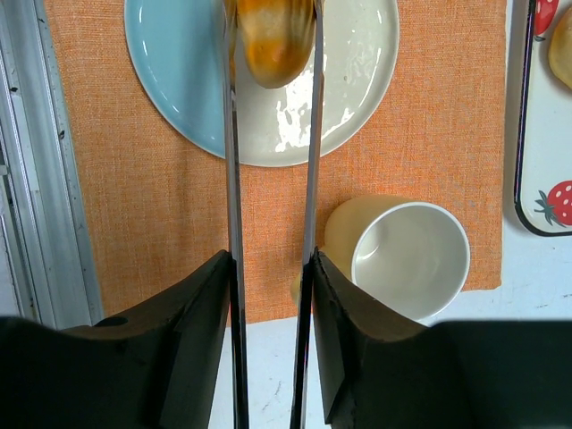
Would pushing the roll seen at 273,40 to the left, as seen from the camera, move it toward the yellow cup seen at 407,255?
no

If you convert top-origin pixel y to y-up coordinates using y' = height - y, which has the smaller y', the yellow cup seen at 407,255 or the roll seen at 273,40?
the yellow cup

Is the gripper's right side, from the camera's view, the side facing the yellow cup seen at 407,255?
yes

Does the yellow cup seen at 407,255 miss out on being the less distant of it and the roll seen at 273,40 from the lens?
yes

